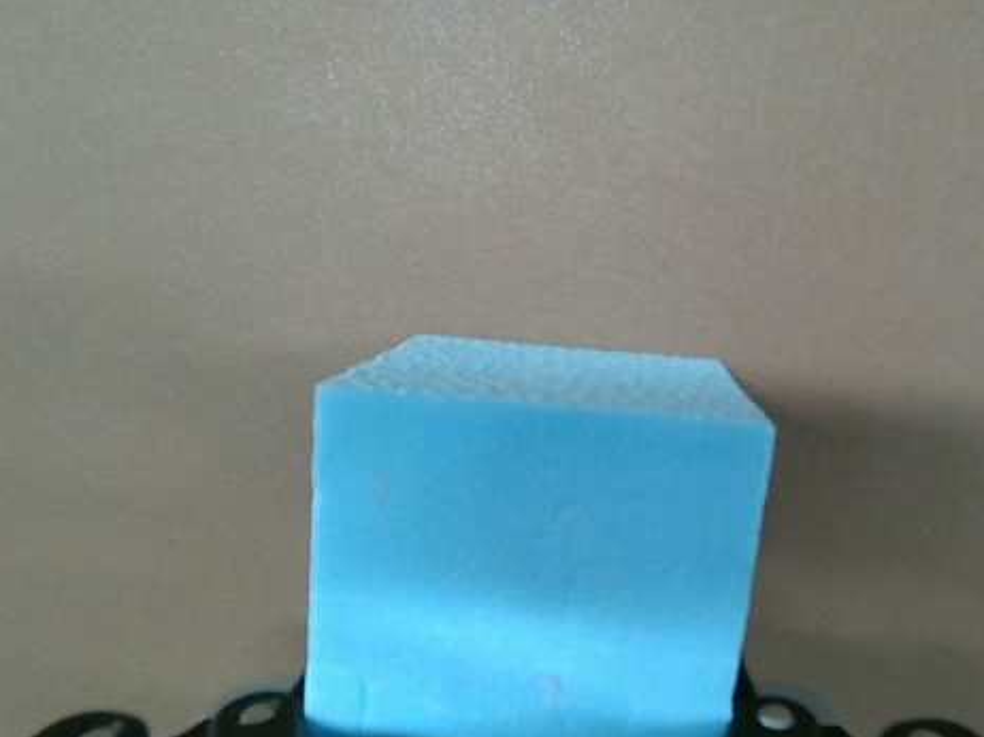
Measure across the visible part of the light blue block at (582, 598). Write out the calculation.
True span: about 5.7 cm
Endpoints: (312, 577), (747, 612)
Apparent span = sqrt((747 - 312)^2 + (612 - 577)^2) = 436 px
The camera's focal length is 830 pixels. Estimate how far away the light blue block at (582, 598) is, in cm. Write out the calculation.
Depth = focal length * true span / apparent span = 830 * 5.7 / 436 = 10.9 cm
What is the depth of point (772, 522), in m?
0.165
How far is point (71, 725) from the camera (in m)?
0.110
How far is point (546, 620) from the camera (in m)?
0.108
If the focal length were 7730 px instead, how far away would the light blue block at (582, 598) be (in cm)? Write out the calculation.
Depth = focal length * true span / apparent span = 7730 * 5.7 / 436 = 101.1 cm
